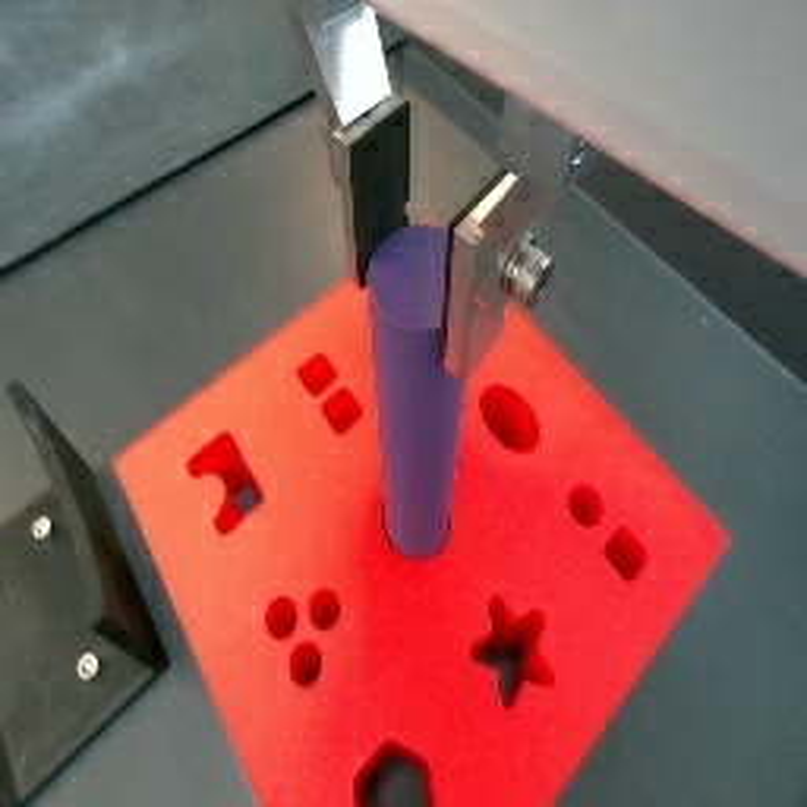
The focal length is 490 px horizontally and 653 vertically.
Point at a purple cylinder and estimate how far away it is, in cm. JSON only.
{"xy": [417, 398], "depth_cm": 15.8}
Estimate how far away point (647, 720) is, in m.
0.255
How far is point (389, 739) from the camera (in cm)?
20.8
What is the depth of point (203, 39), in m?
0.433
